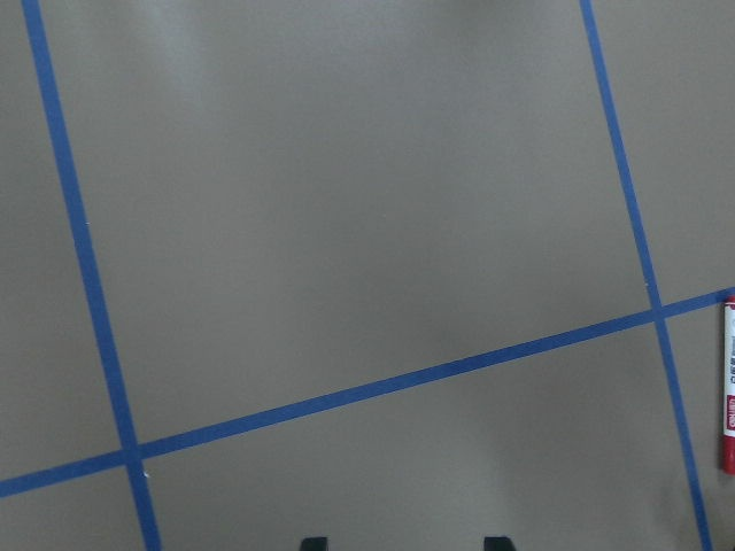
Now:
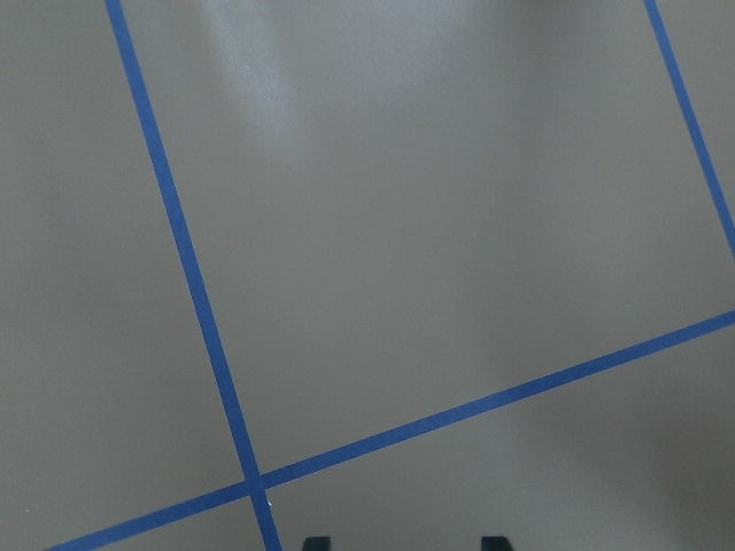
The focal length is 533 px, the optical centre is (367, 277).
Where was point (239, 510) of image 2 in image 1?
[113, 479]
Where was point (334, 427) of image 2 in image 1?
[221, 401]
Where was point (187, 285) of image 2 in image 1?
[74, 242]
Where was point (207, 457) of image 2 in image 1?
[82, 423]
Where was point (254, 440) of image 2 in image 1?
[134, 408]
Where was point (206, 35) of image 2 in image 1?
out of view
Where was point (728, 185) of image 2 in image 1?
[642, 190]
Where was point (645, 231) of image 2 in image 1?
[556, 228]
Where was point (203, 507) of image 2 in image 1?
[74, 474]
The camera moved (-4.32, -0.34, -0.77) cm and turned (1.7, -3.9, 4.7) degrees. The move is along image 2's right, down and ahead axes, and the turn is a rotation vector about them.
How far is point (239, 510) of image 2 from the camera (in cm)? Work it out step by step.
In image 1: (113, 479)
Lens distortion: small
Corrected for the turn = (113, 479) rotated by (-1.7, 3.9, -4.7) degrees = (171, 510)
Parallax in x = 171 - 239 = -68 px
Pixels from centre = 171 - 367 = -196 px
Depth = (focal length * move right - pixels from centre * move ahead) / parallax = (533 * (-4.32) - (-196) * (-0.77)) / (-68) = (-2302.56 - 150.92) / (-68) = -2453.48 / (-68) = 36.1 cm
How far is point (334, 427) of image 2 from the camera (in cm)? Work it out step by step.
In image 1: (221, 401)
Lens distortion: small
Corrected for the turn = (221, 401) rotated by (-1.7, 3.9, -4.7) degrees = (269, 426)
Parallax in x = 269 - 334 = -65 px
Pixels from centre = 269 - 367 = -98 px
Depth = (focal length * move right - pixels from centre * move ahead) / parallax = (533 * (-4.32) - (-98) * (-0.77)) / (-65) = (-2302.56 - 75.46) / (-65) = -2378.02 / (-65) = 36.6 cm
